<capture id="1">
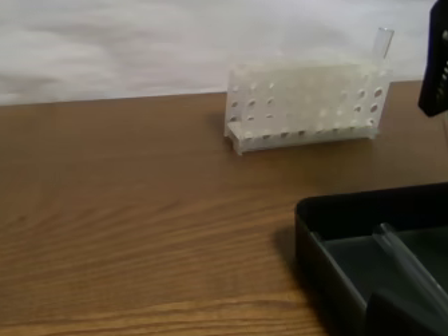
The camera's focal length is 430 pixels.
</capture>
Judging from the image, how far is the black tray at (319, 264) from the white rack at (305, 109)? 0.219m
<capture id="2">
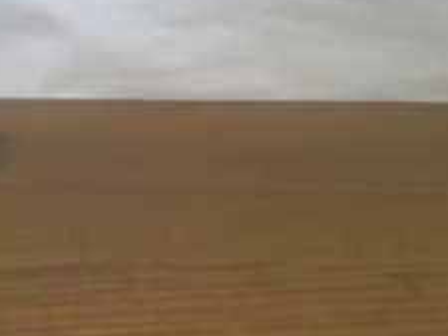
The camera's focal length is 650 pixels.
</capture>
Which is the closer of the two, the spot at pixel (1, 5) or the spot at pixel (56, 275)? the spot at pixel (56, 275)
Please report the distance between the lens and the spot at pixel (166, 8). 0.601m
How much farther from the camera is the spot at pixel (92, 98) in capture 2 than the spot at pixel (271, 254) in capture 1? 0.266m
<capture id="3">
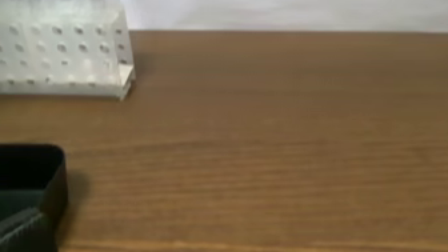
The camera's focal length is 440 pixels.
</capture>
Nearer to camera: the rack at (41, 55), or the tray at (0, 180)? the tray
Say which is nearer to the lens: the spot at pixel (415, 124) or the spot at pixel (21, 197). the spot at pixel (21, 197)
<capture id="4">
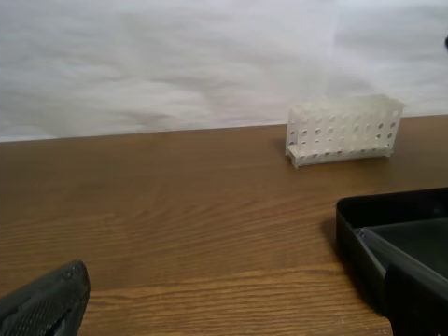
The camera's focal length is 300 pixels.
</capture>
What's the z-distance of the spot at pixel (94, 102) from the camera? 0.597m
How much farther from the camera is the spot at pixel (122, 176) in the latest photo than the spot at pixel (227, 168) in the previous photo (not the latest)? 0.099m
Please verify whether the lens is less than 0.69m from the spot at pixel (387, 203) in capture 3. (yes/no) yes
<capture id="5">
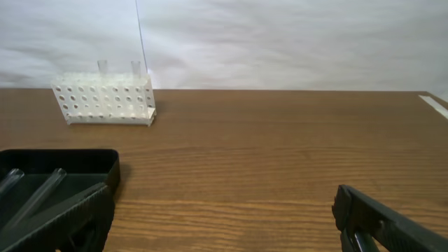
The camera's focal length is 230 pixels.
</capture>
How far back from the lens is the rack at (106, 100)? 0.456m
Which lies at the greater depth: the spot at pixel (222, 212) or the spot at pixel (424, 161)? the spot at pixel (424, 161)
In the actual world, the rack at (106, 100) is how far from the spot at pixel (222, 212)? 0.325m
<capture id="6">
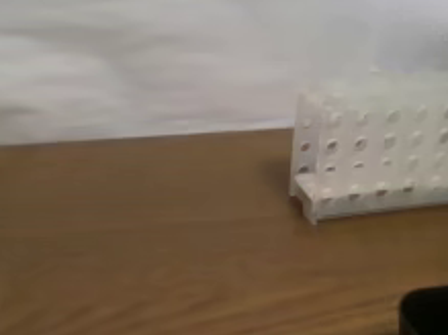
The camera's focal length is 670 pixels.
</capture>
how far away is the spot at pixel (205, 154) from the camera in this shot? 0.614m
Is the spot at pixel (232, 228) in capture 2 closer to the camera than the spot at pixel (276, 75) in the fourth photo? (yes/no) yes
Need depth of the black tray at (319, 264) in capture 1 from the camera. 0.330m
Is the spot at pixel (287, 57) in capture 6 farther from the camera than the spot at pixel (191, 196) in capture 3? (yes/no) yes
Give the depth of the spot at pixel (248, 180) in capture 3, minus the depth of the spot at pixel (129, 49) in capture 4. -0.181m
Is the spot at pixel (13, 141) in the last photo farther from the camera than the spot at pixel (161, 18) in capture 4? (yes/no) yes
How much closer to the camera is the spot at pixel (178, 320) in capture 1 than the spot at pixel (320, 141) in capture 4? 0.171m
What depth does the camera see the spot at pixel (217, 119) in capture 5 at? 0.502m
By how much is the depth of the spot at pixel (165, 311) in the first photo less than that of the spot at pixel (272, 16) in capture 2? 0.304m
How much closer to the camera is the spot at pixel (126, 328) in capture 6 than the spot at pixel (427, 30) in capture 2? 0.245m
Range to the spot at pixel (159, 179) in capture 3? 0.383m
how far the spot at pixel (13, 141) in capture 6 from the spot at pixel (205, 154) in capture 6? 0.184m
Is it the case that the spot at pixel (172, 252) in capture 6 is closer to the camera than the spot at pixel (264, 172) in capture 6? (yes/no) yes
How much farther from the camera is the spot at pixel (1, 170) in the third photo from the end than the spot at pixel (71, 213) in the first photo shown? 0.130m
